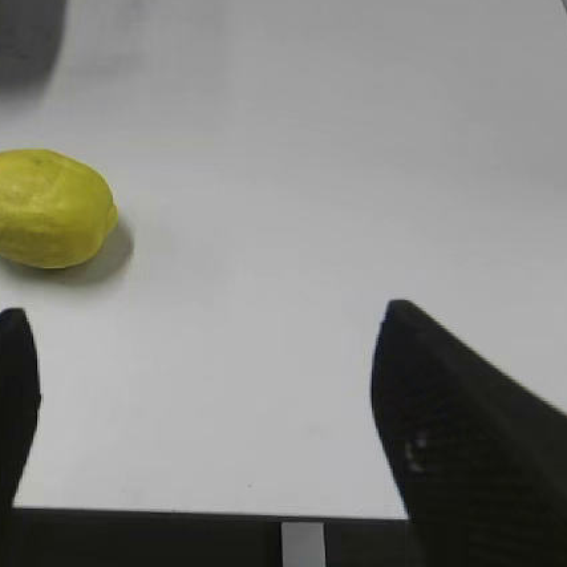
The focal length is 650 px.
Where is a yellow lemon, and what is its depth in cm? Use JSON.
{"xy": [37, 207], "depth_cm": 34.6}
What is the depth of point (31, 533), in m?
0.311
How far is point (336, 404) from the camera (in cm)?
34.1
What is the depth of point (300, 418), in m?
0.336
